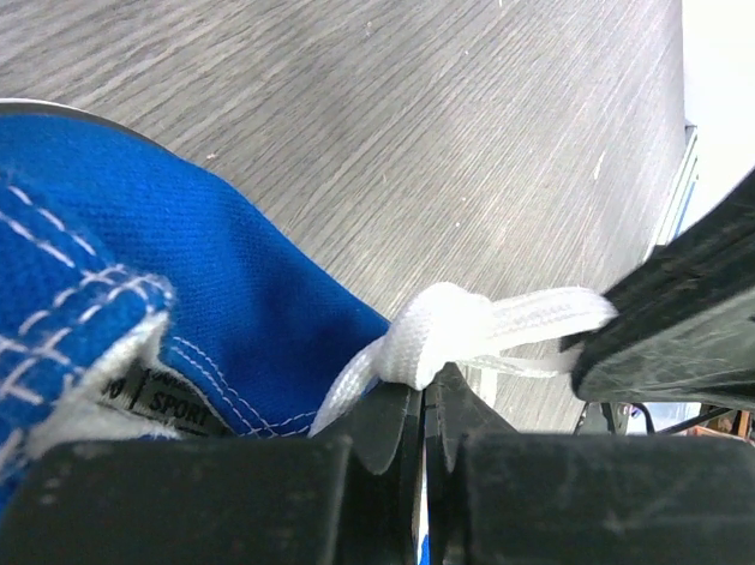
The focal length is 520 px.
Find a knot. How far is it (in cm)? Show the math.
Position in the image: (443, 326)
Edges: (374, 366), (490, 302)
Size in pixels = √((490 - 374)² + (366 - 302)²) = 132 px
Real size ≈ 2.5 cm
Depth = focal length × real size / size in pixels = 520 × 2.5 / 132 = 9.8 cm
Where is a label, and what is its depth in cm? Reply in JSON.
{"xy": [192, 416], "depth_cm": 8.3}
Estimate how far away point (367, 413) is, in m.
0.09
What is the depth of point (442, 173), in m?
0.21
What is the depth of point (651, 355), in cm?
9.6
